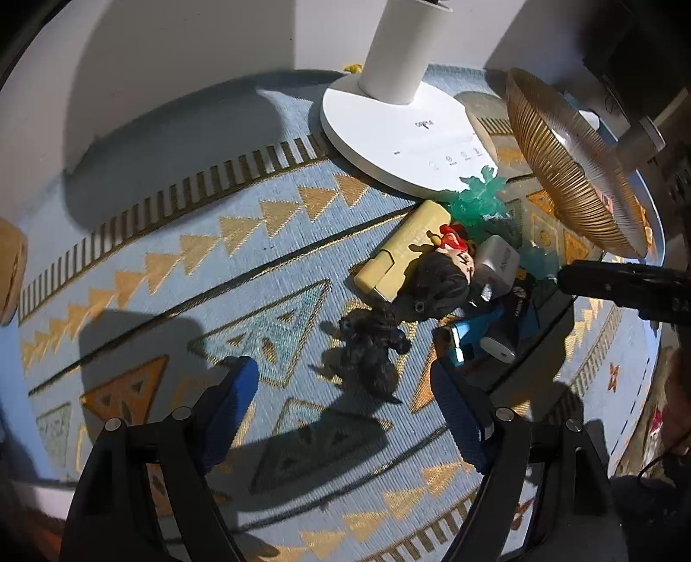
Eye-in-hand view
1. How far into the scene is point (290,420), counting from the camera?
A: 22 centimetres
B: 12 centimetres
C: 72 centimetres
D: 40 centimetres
B
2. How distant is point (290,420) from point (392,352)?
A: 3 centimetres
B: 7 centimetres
B
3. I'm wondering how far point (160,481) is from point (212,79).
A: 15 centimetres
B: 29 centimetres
B
